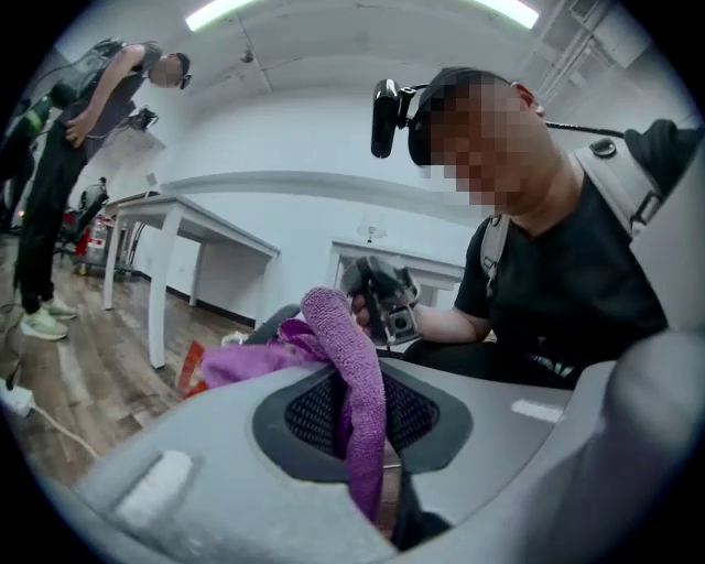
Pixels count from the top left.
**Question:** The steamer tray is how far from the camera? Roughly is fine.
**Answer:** I can't spot any steamer tray.

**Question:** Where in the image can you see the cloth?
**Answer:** (x=355, y=397)

